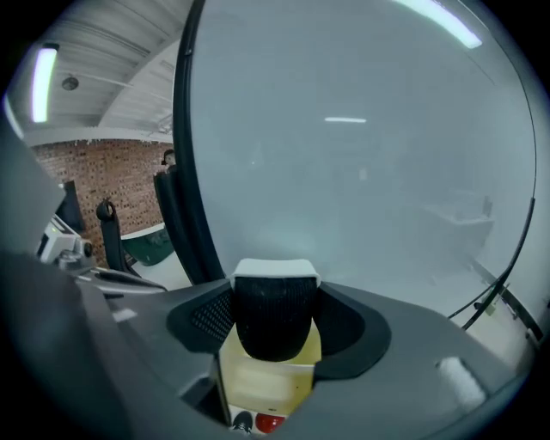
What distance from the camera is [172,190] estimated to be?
0.267ft

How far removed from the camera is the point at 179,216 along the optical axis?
8.7cm

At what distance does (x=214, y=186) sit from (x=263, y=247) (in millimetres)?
57

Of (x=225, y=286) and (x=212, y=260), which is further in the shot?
(x=212, y=260)

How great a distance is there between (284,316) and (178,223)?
10.3 centimetres

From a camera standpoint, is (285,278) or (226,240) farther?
(226,240)

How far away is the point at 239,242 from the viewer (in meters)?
0.094

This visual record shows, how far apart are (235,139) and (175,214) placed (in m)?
0.071

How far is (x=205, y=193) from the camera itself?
3.30 inches

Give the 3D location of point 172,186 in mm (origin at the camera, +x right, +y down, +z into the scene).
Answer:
(-78, -24, 81)

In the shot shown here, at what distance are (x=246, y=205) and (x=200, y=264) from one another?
0.227 feet

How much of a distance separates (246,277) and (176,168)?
91mm

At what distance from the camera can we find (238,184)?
0.080 meters

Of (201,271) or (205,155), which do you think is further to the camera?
(201,271)

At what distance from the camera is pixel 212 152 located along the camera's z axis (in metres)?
0.074

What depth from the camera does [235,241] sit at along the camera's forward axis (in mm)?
94

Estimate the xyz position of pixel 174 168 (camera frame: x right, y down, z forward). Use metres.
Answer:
(-0.075, -0.037, 0.079)

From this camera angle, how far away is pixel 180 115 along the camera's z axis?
0.065m

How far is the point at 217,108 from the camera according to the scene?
0.207ft

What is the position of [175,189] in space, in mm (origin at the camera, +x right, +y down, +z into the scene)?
(-75, -22, 82)
